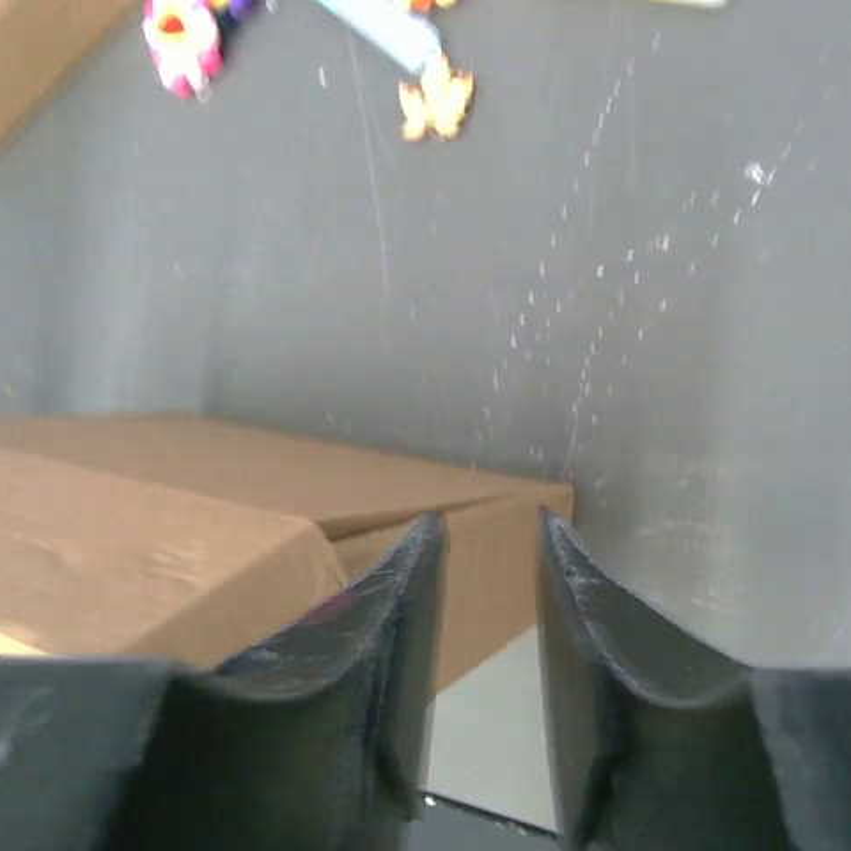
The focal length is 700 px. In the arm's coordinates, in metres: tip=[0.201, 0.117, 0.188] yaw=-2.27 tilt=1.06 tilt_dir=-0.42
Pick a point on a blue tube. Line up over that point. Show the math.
Blue tube: pixel (398, 34)
Spot straight below the gripper: (676, 519)
Offset right in the picture: about -0.144 m
Offset up in the picture: about 0.271 m
Picture right, in the arm's axes = (cos(yaw), sin(yaw)) = (cos(-2.27), sin(-2.27)) = (-0.644, -0.765)
Picture up, in the arm's axes = (-sin(yaw), cos(yaw)) = (0.765, -0.644)
Move = offset right * picture right + offset up * picture up = -0.144 * (-0.644, -0.765) + 0.271 * (0.765, -0.644) = (0.300, -0.064) m
Goal = tip + move = (0.201, 0.117) + (0.300, -0.064) = (0.501, 0.053) m
Length of the move = sqrt(0.300^2 + (-0.064)^2) = 0.307 m
Lined up before the move (within 0.02 m)? 0.307 >= 0.02, so no
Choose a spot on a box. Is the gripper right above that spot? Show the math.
Box: pixel (174, 536)
Spot straight below the gripper: (676, 519)
Offset right in the picture: about -0.081 m
Offset up in the picture: about -0.003 m
Picture right, in the arm's axes = (cos(yaw), sin(yaw)) = (cos(-2.27), sin(-2.27)) = (-0.644, -0.765)
Picture up, in the arm's axes = (-sin(yaw), cos(yaw)) = (0.765, -0.644)
Move = offset right * picture right + offset up * picture up = -0.081 * (-0.644, -0.765) + (-0.003) * (0.765, -0.644) = (0.050, 0.064) m
Goal = tip + move = (0.201, 0.117) + (0.050, 0.064) = (0.251, 0.181) m
Length of the move = sqrt(0.050^2 + 0.064^2) = 0.081 m
Lined up (within 0.02 m)? 0.081 >= 0.02, so no
